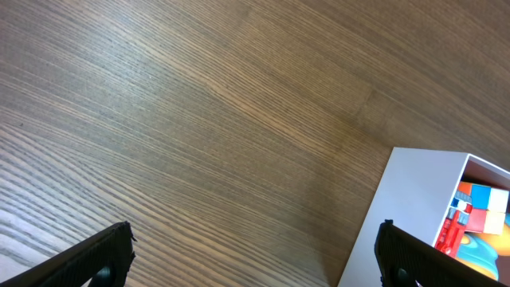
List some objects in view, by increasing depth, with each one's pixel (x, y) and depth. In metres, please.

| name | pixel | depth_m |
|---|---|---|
| white box | [416, 190] | 0.249 |
| colorful toy cube | [489, 204] | 0.265 |

